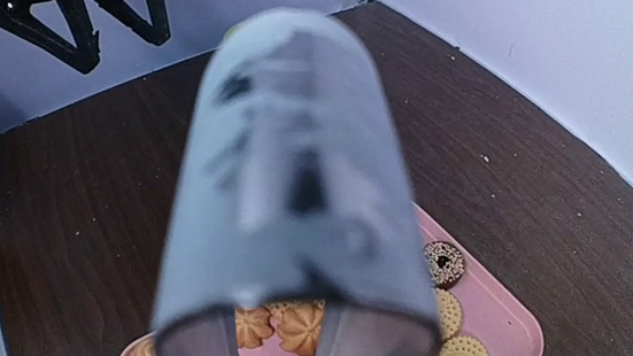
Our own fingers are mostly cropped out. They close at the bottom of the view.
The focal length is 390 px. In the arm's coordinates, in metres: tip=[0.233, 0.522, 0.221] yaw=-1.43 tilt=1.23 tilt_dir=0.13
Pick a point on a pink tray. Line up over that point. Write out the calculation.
Pink tray: pixel (496, 317)
Spot straight below the gripper: below the picture
Error right in the picture ≈ 0.195 m
Error up in the picture ≈ 0.065 m
Picture right, in the arm's axes = (cos(yaw), sin(yaw)) = (cos(-1.43), sin(-1.43)) = (0.140, -0.990)
Picture up, in the arm's axes = (-sin(yaw), cos(yaw)) = (0.990, 0.140)
Move = error right × picture right + error up × picture up = 0.195 × (0.140, -0.990) + 0.065 × (0.990, 0.140) = (0.092, -0.184) m
New position = tip + move = (0.233, 0.522) + (0.092, -0.184) = (0.325, 0.338) m
Length of the move = √(0.092² + (-0.184)²) = 0.206 m
Lined up already (within 0.02 m)? 0.206 ≥ 0.02, so no
